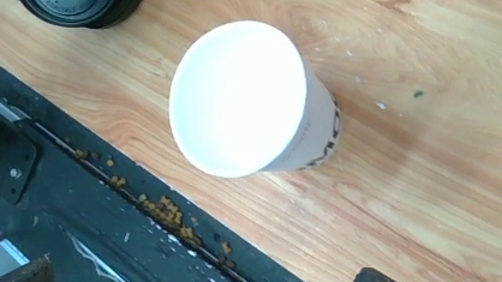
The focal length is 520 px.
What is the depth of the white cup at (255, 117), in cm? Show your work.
True span ≈ 8.5 cm
Endpoints: (243, 22), (262, 171)
Span in pixels = √((262 - 243)² + (171 - 22)²) = 150 px
Distance from the camera = focal length · true span / span in pixels = 520 · 8.5 / 150 = 29.5 cm
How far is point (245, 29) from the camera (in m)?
0.288
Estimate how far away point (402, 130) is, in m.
0.351
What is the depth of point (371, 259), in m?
0.361
